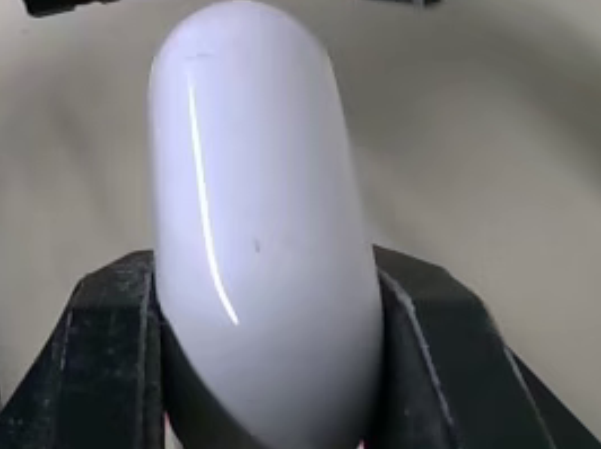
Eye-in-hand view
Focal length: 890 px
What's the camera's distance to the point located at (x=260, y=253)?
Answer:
Around 7.5 cm.
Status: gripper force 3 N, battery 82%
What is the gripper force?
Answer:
3 N
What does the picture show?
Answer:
A glossy white object with a rounded end sits between two dark gripper jaws, against a plain pale background.
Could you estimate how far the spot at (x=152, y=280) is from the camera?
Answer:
Around 8.2 cm.
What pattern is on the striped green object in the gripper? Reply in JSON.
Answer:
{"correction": "The object in the gripper is plain glossy white, not striped green.", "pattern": null}
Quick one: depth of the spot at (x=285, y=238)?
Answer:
Around 7.7 cm.
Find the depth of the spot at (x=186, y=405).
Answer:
Around 7.7 cm.
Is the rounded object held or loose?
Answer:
Held between the jaws
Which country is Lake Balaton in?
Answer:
Hungary
